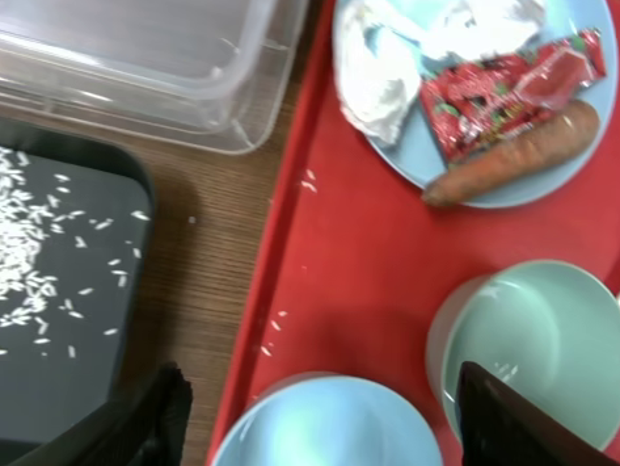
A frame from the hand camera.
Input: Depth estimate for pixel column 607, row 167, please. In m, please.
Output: About 0.283 m.
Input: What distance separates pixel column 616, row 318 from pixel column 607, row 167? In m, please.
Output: I get 0.110 m.
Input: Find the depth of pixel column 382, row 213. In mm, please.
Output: That's 256 mm.
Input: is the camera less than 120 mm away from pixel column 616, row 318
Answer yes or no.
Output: no
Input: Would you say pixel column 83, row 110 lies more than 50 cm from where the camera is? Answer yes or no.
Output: no
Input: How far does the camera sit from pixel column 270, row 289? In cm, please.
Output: It's about 24.2 cm away.
